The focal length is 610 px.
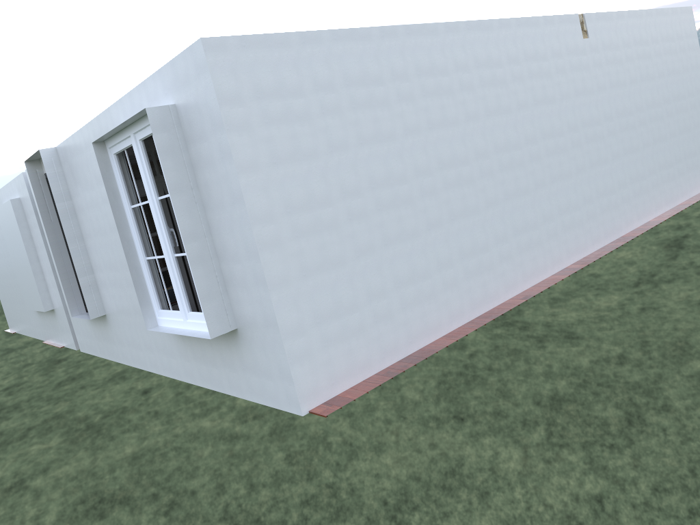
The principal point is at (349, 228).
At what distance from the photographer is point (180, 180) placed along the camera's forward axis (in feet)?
16.6

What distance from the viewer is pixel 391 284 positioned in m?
5.49

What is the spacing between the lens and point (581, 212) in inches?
298

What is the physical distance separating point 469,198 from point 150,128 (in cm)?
319

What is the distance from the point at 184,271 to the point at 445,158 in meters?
3.46

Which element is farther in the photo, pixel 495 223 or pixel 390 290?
pixel 495 223

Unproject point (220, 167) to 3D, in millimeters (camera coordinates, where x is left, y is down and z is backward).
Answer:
(1021, -485, -4770)

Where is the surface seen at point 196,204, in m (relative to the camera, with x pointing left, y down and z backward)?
(1.30, -0.21, -5.13)

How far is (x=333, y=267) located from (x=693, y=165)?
7.48 metres

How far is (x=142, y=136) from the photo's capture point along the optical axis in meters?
5.45

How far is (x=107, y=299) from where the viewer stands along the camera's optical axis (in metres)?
7.94

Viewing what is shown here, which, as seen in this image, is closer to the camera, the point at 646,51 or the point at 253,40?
the point at 253,40

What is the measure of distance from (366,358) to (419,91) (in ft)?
8.56

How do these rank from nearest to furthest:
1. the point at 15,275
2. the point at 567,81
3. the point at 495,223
the point at 495,223, the point at 567,81, the point at 15,275

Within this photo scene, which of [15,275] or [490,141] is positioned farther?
[15,275]

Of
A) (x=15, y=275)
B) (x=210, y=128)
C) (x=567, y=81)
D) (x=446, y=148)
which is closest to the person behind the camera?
(x=210, y=128)

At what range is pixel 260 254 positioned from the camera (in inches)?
184

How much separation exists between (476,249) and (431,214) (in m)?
0.74

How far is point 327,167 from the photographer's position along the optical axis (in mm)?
5142

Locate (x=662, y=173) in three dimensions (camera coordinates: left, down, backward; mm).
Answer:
(-4680, -818, -9057)

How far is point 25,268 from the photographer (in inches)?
418

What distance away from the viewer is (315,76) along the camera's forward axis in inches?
202

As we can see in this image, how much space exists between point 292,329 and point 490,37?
4020 millimetres
